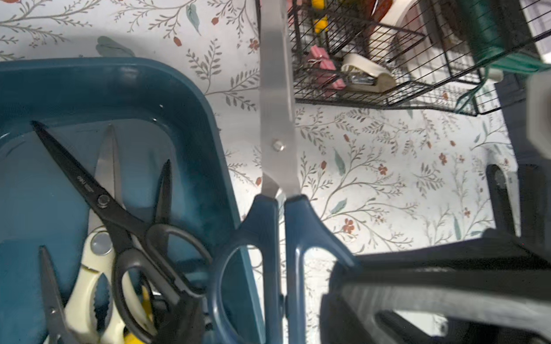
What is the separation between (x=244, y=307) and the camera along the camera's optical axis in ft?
0.694

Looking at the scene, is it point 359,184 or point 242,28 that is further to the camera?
point 359,184

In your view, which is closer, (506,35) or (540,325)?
(540,325)

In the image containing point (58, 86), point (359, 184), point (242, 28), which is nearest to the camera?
point (58, 86)

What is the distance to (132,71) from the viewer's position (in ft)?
0.634

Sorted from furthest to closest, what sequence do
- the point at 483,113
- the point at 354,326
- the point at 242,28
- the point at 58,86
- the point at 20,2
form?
the point at 483,113, the point at 242,28, the point at 20,2, the point at 58,86, the point at 354,326

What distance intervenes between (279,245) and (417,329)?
6.2 centimetres

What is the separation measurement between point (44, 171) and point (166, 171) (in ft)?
0.278

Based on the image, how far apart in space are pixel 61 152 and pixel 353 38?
29.8cm

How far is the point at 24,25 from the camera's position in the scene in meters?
0.211

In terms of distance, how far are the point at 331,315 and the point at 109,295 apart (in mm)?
179

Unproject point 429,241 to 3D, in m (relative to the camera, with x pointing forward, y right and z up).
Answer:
(0.402, 0.195, -0.080)

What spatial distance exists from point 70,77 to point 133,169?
81mm

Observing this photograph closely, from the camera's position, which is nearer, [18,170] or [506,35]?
[18,170]

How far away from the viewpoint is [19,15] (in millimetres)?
210

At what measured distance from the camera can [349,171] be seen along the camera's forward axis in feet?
1.162

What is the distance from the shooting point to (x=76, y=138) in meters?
0.218

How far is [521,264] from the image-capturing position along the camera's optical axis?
108mm

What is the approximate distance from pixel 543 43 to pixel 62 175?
1.465 ft

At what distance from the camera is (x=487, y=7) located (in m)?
0.332

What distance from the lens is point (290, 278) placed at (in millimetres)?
123

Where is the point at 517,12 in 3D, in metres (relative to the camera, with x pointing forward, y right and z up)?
(0.311, 0.251, 0.157)

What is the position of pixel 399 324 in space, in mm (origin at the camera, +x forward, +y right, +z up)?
(120, 46, -53)
